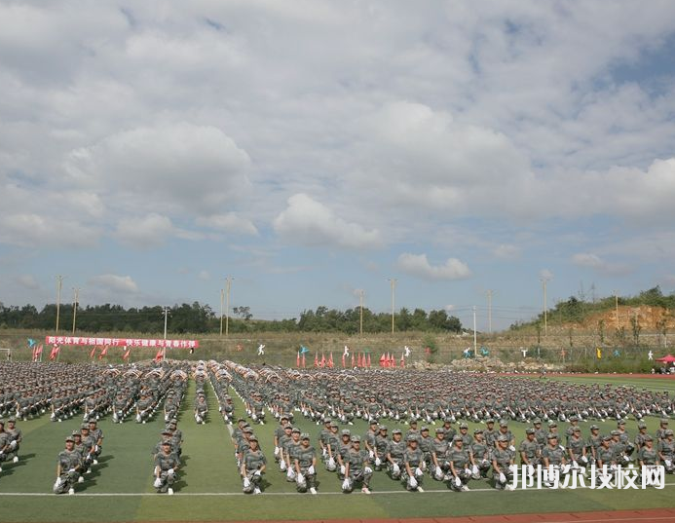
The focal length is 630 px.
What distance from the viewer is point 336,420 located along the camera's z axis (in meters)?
29.7

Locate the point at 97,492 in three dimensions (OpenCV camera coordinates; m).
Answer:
(-5.93, 5.71, 15.61)

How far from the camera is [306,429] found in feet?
87.8

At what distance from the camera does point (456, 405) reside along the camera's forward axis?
30062 millimetres

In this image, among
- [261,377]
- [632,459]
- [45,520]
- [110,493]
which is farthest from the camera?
[261,377]

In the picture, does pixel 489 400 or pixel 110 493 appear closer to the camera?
pixel 110 493

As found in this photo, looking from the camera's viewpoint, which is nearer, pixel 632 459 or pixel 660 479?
pixel 660 479

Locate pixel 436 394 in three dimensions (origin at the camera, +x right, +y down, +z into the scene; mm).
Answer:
(5078, 6820, 32250)

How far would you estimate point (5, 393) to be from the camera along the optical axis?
30141 mm

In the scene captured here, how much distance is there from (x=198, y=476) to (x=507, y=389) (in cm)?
2191

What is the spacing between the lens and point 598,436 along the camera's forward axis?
58.0ft

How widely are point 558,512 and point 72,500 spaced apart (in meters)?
11.2

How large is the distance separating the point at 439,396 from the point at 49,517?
2153 centimetres

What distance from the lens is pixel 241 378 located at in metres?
47.8

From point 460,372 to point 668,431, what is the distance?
4453cm

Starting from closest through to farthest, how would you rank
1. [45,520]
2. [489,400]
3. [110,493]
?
[45,520] → [110,493] → [489,400]

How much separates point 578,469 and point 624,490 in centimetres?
133

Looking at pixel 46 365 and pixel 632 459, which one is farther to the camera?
pixel 46 365

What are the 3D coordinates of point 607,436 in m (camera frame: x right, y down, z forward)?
(7.56, 4.91, 17.67)

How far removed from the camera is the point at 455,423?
28984 mm

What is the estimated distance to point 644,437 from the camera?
18.0 metres

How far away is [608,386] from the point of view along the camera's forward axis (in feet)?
116

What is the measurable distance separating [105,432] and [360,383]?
18.2m
